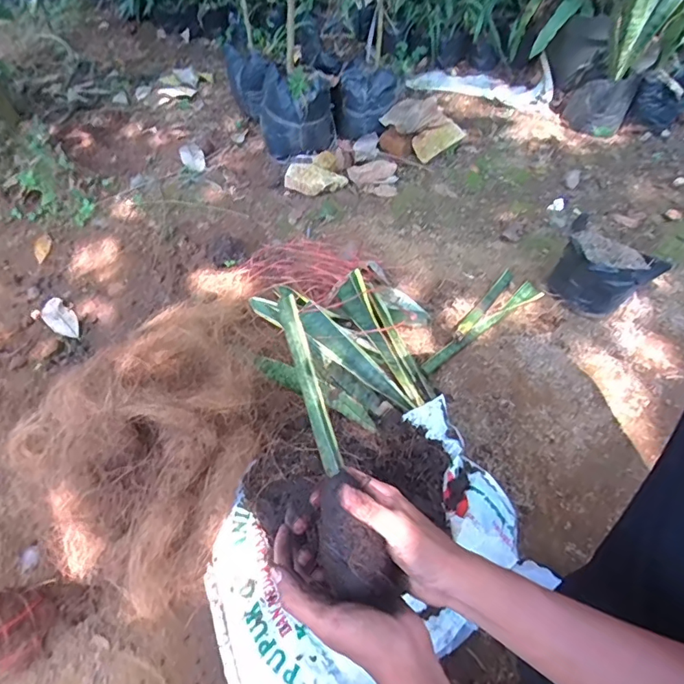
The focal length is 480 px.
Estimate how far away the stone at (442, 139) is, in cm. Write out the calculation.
Opposite edges: (414, 154), (458, 125)
True span ≈ 13.4 cm
Apparent span = √((458 - 414)² + (154 - 125)²) = 53 px
Depth = focal length × true span / apparent span = 480 × 13.4 / 53 = 121.4 cm
